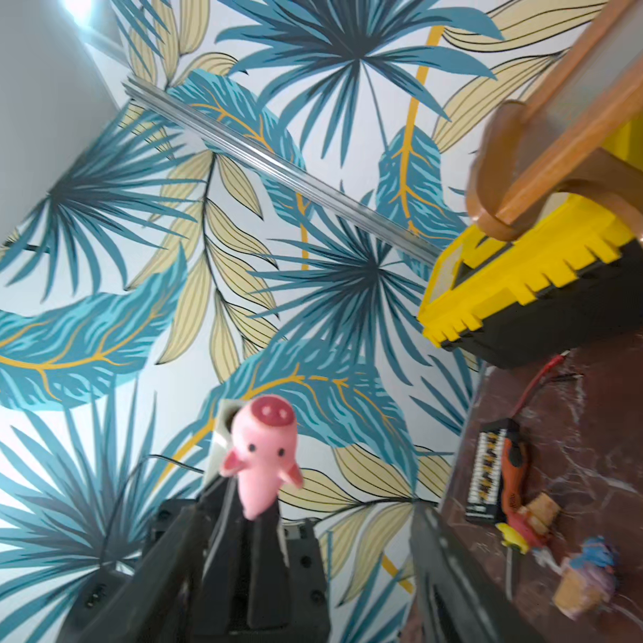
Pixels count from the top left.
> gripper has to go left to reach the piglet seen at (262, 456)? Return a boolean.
true
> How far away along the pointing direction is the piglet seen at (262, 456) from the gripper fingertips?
3.7 centimetres
